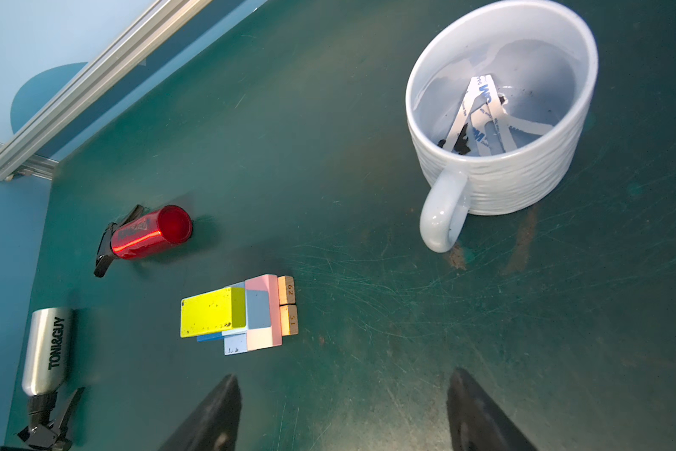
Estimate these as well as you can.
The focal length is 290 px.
After a left-right mirror of this image, would the white mug @ x=500, y=105 sit in the left or right half?
Answer: left
If the wood block tower @ x=242, y=314 should be pushed away from the white mug @ x=500, y=105, do the fingers go on its right or left side in the camera image?
Answer: right
